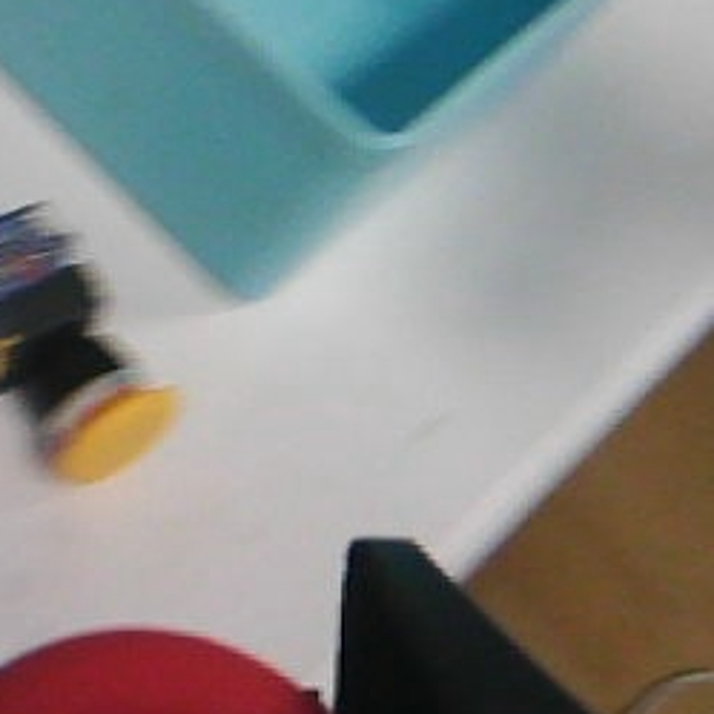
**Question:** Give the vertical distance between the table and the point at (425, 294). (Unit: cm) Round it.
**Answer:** 0

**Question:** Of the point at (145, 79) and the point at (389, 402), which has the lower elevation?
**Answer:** point at (389, 402)

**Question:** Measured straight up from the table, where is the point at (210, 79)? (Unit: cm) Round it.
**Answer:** 8

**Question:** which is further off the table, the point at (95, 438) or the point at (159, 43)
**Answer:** point at (159, 43)

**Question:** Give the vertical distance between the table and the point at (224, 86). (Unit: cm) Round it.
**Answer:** 8

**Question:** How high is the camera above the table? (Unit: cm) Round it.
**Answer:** 36

